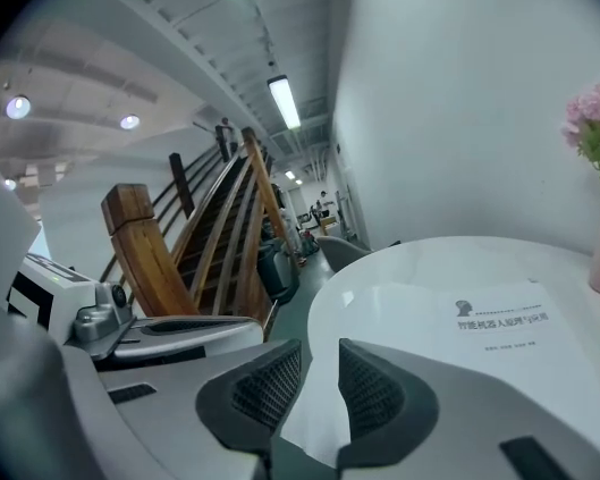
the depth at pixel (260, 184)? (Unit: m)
2.716 m.
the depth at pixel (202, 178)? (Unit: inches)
134.4 in.
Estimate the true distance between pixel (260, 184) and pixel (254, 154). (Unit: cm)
47.9 cm.
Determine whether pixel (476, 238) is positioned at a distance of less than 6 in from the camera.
No.
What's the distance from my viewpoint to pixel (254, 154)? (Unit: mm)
2608 mm.
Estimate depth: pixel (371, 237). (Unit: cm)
247.2 cm.
